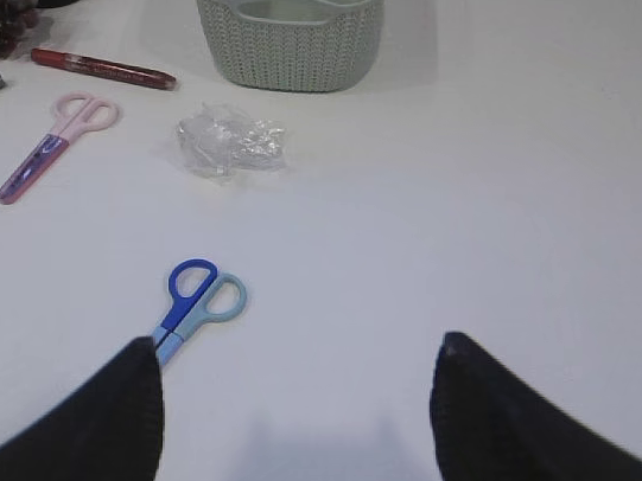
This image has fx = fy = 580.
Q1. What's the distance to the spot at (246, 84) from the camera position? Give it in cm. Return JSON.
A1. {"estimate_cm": 50.2}

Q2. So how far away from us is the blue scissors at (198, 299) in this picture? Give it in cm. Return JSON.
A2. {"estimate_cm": 37.3}

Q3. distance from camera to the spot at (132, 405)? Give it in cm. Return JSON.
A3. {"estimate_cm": 9.8}

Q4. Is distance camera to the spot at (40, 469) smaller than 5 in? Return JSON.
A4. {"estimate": true}

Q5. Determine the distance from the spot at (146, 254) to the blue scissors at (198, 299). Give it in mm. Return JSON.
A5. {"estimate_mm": 55}

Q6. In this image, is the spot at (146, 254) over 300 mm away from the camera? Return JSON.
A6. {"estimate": true}

